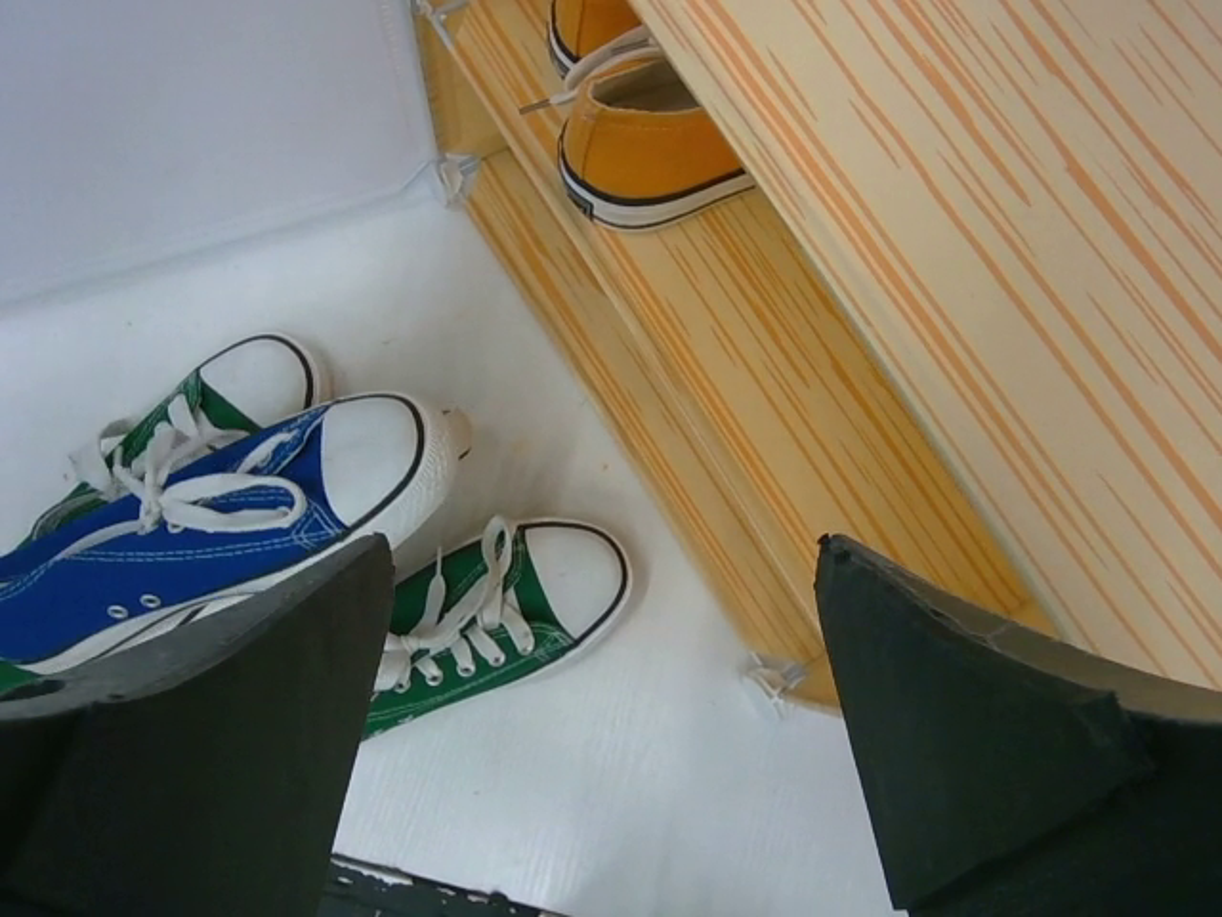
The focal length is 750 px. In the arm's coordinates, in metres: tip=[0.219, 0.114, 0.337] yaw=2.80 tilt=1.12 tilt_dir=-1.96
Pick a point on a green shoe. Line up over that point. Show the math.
Green shoe: pixel (524, 597)
Spot straight below the gripper: (560, 604)
Gap right in the picture: about -0.021 m
Gap up in the picture: about 0.003 m
Picture right, in the arm's axes = (cos(yaw), sin(yaw)) = (cos(2.80), sin(2.80)) = (-0.942, 0.335)
Picture up, in the arm's axes = (-sin(yaw), cos(yaw)) = (-0.335, -0.942)
Move = gap right * picture right + gap up * picture up = -0.021 * (-0.942, 0.335) + 0.003 * (-0.335, -0.942) = (0.019, -0.010) m
Goal = tip + move = (0.219, 0.114) + (0.019, -0.010) = (0.238, 0.104) m
Length of the move = sqrt(0.019^2 + (-0.010)^2) = 0.021 m
Already lined up (within 0.02 m)? 0.021 >= 0.02, so no
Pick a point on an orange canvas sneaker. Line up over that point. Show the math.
Orange canvas sneaker: pixel (583, 27)
Spot straight below the gripper: (560, 604)
Gap right in the picture: about 0.002 m
Gap up in the picture: about 0.246 m
Picture right, in the arm's axes = (cos(yaw), sin(yaw)) = (cos(2.80), sin(2.80)) = (-0.942, 0.335)
Picture up, in the arm's axes = (-sin(yaw), cos(yaw)) = (-0.335, -0.942)
Move = gap right * picture right + gap up * picture up = 0.002 * (-0.942, 0.335) + 0.246 * (-0.335, -0.942) = (-0.084, -0.231) m
Goal = tip + move = (0.219, 0.114) + (-0.084, -0.231) = (0.135, -0.117) m
Length of the move = sqrt((-0.084)^2 + (-0.231)^2) = 0.246 m
Already lined up (within 0.02 m)? 0.246 >= 0.02, so no
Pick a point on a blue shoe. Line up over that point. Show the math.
Blue shoe: pixel (205, 533)
Spot straight below the gripper: (560, 604)
Gap right in the picture: about -0.159 m
Gap up in the picture: about 0.025 m
Picture right, in the arm's axes = (cos(yaw), sin(yaw)) = (cos(2.80), sin(2.80)) = (-0.942, 0.335)
Picture up, in the arm's axes = (-sin(yaw), cos(yaw)) = (-0.335, -0.942)
Move = gap right * picture right + gap up * picture up = -0.159 * (-0.942, 0.335) + 0.025 * (-0.335, -0.942) = (0.141, -0.077) m
Goal = tip + move = (0.219, 0.114) + (0.141, -0.077) = (0.360, 0.037) m
Length of the move = sqrt(0.141^2 + (-0.077)^2) = 0.161 m
Already lined up (within 0.02 m)? 0.161 >= 0.02, so no
